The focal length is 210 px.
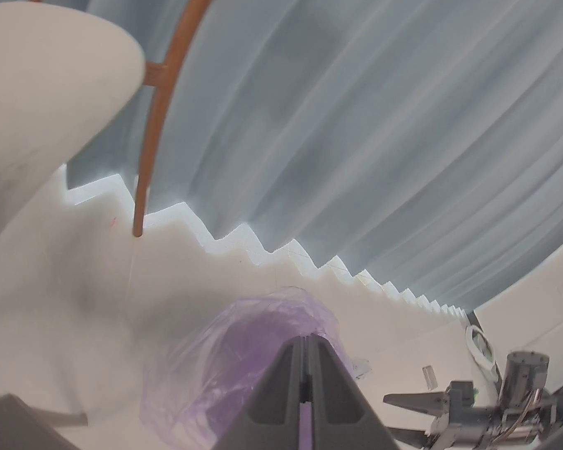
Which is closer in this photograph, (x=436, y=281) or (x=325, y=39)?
(x=325, y=39)

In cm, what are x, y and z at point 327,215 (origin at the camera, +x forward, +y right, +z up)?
(69.1, 15.0, 3.1)

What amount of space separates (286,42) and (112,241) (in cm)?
56.7

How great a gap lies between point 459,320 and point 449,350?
2.101ft

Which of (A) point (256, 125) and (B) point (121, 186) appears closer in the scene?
(A) point (256, 125)

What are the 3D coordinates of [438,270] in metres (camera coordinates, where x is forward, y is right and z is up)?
(0.900, 0.791, -0.228)

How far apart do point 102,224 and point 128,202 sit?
0.323ft

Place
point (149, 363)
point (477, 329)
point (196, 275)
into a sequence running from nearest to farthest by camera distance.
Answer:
point (149, 363), point (196, 275), point (477, 329)

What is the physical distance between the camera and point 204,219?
58.7 cm

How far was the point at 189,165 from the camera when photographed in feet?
1.692

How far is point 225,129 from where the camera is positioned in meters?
0.464

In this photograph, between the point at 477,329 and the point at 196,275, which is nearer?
the point at 196,275

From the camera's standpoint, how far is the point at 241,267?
622 mm

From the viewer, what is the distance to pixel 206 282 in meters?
0.526

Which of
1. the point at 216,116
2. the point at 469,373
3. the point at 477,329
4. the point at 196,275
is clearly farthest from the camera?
the point at 477,329

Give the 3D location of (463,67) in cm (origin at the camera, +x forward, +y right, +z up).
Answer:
(34.5, 44.6, 40.4)

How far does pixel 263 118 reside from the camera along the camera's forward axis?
403 millimetres

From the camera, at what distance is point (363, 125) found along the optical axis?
0.419 m

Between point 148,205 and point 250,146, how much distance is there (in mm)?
297

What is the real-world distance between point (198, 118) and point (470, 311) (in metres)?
2.502

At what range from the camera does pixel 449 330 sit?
3.816 ft

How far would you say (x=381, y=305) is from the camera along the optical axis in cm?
89.6

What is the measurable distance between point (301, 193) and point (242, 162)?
17.4 cm
